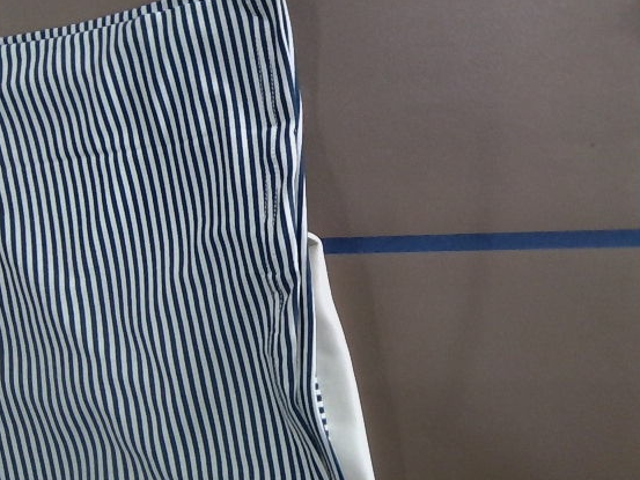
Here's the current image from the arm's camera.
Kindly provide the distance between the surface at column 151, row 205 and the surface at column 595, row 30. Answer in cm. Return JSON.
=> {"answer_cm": 27.1}
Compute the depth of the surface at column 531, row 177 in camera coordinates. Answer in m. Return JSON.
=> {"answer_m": 0.296}
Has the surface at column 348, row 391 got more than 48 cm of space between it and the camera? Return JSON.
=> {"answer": false}
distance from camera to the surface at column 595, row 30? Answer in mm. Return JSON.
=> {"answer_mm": 292}
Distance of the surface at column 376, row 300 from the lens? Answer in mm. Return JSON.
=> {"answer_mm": 308}
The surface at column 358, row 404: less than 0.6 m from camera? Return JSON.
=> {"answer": true}
